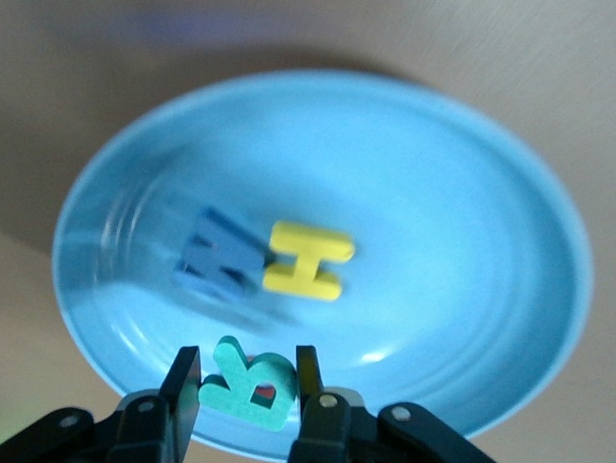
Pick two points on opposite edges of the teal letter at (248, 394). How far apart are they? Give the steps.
Actual size ≈ 2.3 cm
Endpoints: (239, 418), (264, 354)
Apparent size = √((264 − 239)² + (418 − 354)²) = 69 px
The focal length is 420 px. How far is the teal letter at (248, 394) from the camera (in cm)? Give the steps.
Depth = focal length × actual size / apparent size = 420 × 2.3 / 69 = 14.0 cm
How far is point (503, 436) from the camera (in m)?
0.227
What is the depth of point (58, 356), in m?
0.223
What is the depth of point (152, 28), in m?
0.129
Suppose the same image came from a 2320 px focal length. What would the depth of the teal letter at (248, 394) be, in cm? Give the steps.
Depth = focal length × actual size / apparent size = 2320 × 2.3 / 69 = 77.3 cm
